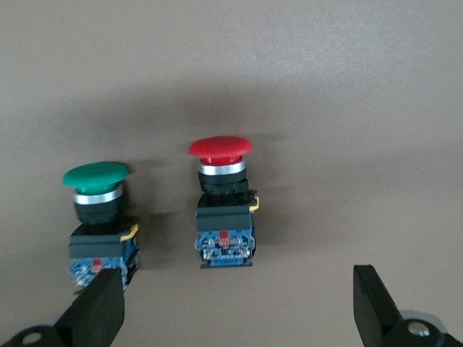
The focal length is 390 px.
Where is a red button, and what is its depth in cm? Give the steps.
Position in the image: (215, 150)
Opposite edges: (189, 150), (250, 150)
Apparent size = 250 − 189 = 61 px
Physical size ≈ 3.7 cm
Distance = focal length × physical size ÷ apparent size = 390 × 3.7 ÷ 61 = 23.7 cm
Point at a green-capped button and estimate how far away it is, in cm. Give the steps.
Position in the image: (92, 179)
Opposite edges: (63, 178), (125, 178)
Apparent size = 125 − 63 = 62 px
Physical size ≈ 3.6 cm
Distance = focal length × physical size ÷ apparent size = 390 × 3.6 ÷ 62 = 22.6 cm
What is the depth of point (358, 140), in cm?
26.2
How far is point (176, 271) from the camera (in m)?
0.27
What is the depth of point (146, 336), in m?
0.28
